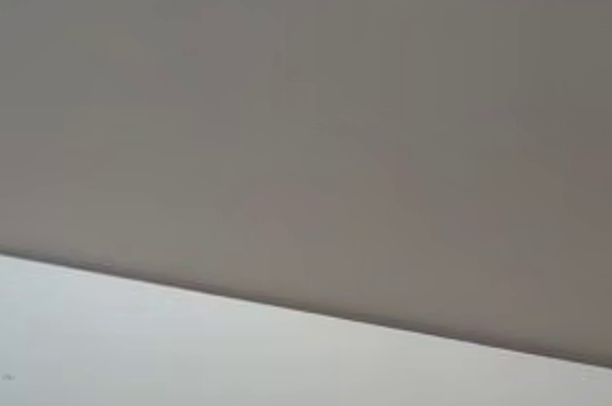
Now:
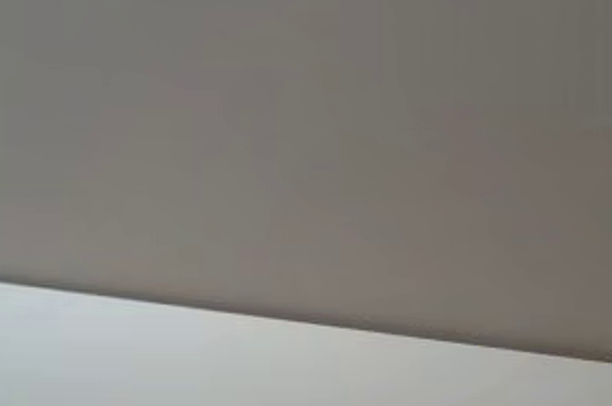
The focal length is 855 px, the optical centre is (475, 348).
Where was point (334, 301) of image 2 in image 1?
[446, 312]
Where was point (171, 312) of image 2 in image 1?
[281, 315]
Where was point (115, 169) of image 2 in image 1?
[233, 168]
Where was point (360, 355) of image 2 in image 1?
[473, 370]
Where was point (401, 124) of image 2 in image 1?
[531, 133]
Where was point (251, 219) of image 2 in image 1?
[368, 224]
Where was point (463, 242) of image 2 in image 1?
[587, 259]
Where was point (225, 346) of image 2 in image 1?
[336, 354]
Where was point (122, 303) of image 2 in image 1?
[232, 304]
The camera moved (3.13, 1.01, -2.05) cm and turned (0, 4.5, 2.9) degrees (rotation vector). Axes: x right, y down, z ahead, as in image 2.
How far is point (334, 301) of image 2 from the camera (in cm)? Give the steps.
In image 1: (446, 312)
Lens distortion: small
Corrected for the turn = (446, 312) rotated by (0, -4.5, -2.9) degrees = (377, 315)
Shift in x = 377 − 334 = 43 px
Pixels from centre = 377 − 475 = -98 px
Depth = (focal length × move right − pixels from centre × move ahead) ÷ shift = (855 × 3.13 − (-98) × (-2.05)) ÷ 43 = (2676.15 − 200.9) ÷ 43 = 2475.25 ÷ 43 = 57.6 cm
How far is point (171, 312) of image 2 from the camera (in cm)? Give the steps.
In image 1: (281, 315)
Lens distortion: small
Corrected for the turn = (281, 315) rotated by (0, -4.5, -2.9) degrees = (208, 326)
Shift in x = 208 − 171 = 37 px
Pixels from centre = 208 − 475 = -267 px
Depth = (focal length × move right − pixels from centre × move ahead) ÷ shift = (855 × 3.13 − (-267) × (-2.05)) ÷ 37 = (2676.15 − 547.35) ÷ 37 = 2128.8 ÷ 37 = 57.5 cm
